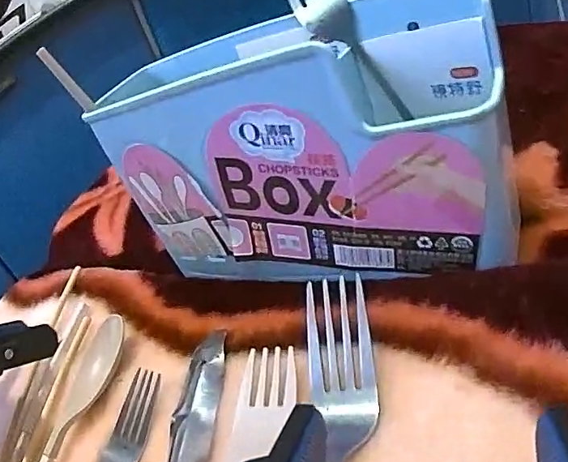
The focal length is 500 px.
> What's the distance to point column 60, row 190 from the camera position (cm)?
73.2 centimeters.
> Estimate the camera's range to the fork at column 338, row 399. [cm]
16.5 centimeters.
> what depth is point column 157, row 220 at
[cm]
25.8 centimeters.
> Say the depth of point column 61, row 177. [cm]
72.6 centimeters.
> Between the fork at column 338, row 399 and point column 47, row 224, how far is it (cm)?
70.6 centimeters.
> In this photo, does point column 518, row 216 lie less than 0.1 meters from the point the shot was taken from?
No.
